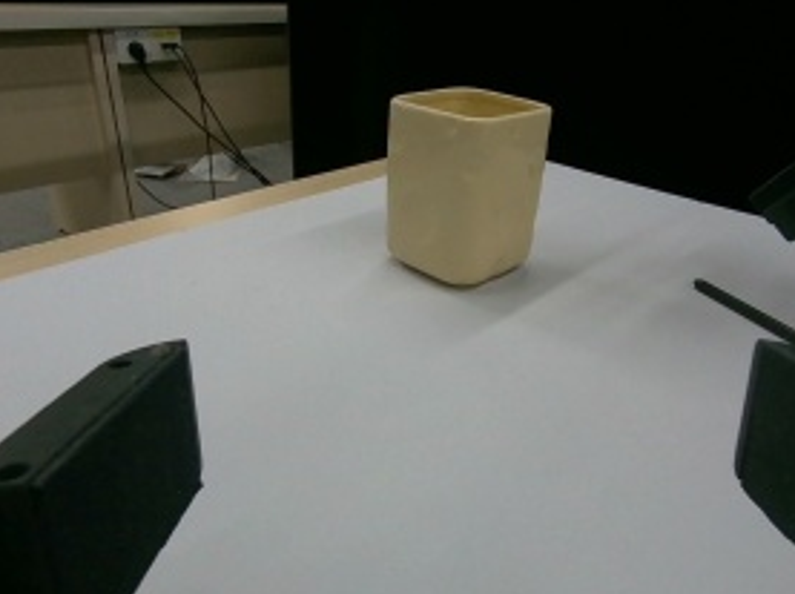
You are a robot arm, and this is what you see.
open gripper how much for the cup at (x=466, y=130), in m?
around 0.100 m
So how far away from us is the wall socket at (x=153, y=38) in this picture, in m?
around 1.450 m
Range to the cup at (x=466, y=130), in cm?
around 35.5 cm
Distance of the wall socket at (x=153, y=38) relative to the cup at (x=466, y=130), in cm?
around 139.1 cm
